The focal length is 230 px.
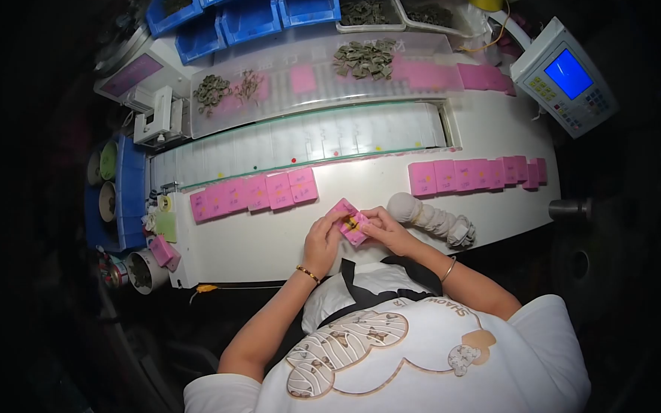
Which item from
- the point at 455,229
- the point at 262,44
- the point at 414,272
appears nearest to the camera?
the point at 414,272

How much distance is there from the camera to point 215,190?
1.615 feet

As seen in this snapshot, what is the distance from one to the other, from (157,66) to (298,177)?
0.449 metres

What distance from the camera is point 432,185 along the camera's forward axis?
1.544 ft

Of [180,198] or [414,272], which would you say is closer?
[414,272]

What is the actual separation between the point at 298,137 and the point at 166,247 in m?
0.432

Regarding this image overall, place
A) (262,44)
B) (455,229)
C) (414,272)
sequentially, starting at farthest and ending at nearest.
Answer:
(262,44) > (455,229) > (414,272)

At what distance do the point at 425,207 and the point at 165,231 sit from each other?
63.8cm

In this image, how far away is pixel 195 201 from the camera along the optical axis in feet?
1.637

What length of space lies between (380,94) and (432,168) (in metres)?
0.222

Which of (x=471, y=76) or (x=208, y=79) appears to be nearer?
(x=208, y=79)

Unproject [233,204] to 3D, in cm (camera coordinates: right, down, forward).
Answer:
(-22.2, -0.4, 49.4)

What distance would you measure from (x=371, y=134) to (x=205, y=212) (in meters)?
0.434

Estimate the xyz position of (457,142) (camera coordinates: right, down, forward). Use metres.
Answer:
(0.333, -0.168, 0.520)

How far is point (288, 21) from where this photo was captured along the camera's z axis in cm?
35.4

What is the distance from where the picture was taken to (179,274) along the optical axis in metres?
0.502

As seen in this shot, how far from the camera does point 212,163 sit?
0.519m

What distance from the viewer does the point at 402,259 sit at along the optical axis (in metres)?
0.425

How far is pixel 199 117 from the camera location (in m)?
0.423

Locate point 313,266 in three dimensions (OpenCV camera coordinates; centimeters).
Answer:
(-3.2, 11.1, 41.4)

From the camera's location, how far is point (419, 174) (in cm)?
47.0

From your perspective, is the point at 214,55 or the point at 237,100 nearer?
the point at 237,100

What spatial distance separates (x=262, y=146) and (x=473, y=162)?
20.07 inches
